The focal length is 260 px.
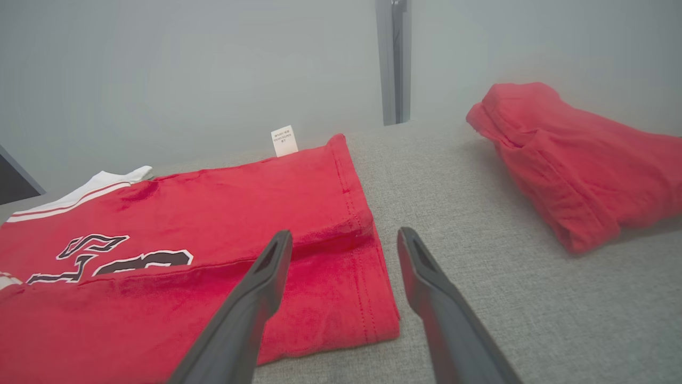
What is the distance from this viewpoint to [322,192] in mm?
238

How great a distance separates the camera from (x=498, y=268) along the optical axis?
0.162 m

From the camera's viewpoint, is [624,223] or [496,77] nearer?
[624,223]

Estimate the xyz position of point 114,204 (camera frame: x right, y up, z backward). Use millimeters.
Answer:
(-244, 10, -278)

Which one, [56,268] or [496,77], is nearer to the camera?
[56,268]

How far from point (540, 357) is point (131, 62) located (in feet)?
2.494

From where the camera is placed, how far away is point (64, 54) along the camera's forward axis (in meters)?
0.498

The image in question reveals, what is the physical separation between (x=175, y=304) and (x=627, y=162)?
298mm

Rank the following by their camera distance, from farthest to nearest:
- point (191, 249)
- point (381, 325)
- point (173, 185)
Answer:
1. point (173, 185)
2. point (191, 249)
3. point (381, 325)

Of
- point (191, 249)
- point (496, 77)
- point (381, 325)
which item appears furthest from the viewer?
point (496, 77)

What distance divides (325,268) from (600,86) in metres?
0.843

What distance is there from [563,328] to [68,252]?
37.4 centimetres

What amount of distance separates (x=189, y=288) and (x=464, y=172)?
0.240 m

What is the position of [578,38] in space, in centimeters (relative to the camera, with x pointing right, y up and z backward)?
(51.6, 38.1, -54.0)

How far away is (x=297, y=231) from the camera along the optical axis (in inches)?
7.95

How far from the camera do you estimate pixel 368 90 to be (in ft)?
1.933

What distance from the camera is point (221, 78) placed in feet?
1.817

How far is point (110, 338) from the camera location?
0.159 meters

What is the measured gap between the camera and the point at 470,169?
24.0 centimetres

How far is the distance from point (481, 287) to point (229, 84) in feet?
2.008

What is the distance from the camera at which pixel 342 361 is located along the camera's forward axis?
0.133m

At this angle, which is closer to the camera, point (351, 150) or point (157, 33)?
point (351, 150)

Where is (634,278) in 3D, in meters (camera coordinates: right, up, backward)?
(0.172, -0.038, -0.145)
